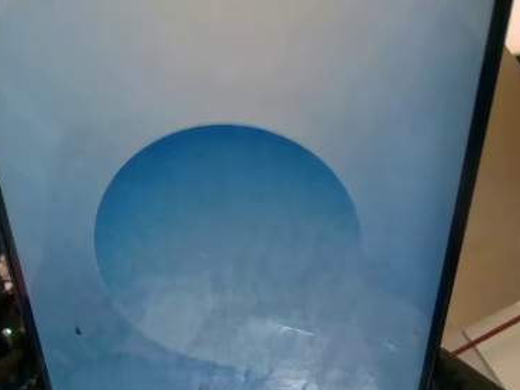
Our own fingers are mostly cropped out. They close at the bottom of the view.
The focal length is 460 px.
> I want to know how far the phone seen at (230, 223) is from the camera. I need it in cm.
8
